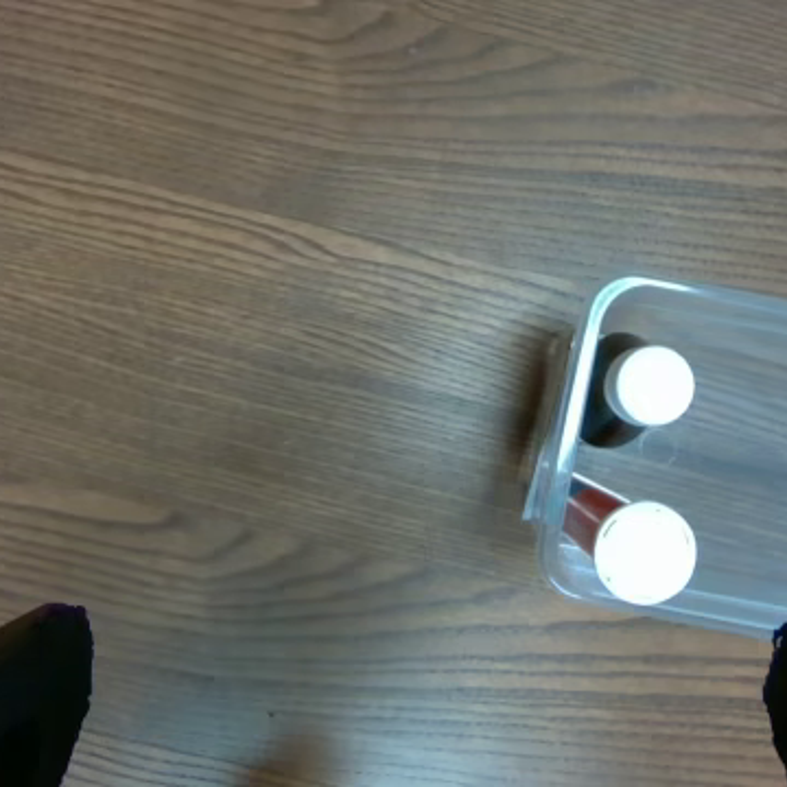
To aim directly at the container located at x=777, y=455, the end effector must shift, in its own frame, down.
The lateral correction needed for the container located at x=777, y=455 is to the right.
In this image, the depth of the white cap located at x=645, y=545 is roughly 22.3 cm.
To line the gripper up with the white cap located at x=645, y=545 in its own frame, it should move 6.9 cm to the right and 6.8 cm down.
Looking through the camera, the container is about 38.2 cm away.
